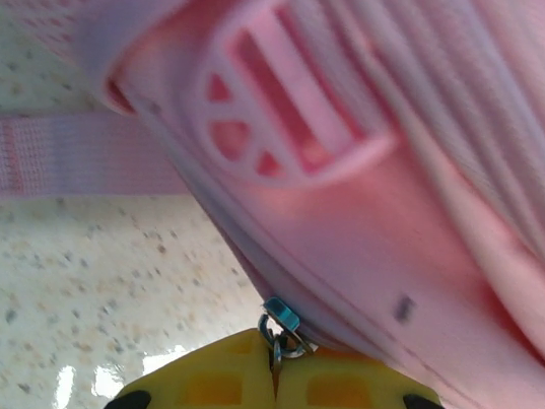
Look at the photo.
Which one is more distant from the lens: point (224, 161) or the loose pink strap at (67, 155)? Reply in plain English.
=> Seen from the camera, of point (224, 161) and the loose pink strap at (67, 155) the further one is the loose pink strap at (67, 155).
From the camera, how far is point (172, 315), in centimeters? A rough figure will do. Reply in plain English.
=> Looking through the camera, point (172, 315) is about 15 cm away.
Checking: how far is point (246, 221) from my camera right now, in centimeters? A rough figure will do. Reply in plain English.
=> The depth of point (246, 221) is 7 cm.
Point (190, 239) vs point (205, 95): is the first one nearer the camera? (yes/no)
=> no
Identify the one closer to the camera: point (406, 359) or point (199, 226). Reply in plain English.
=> Checking point (406, 359) against point (199, 226), the one with less depth is point (406, 359).
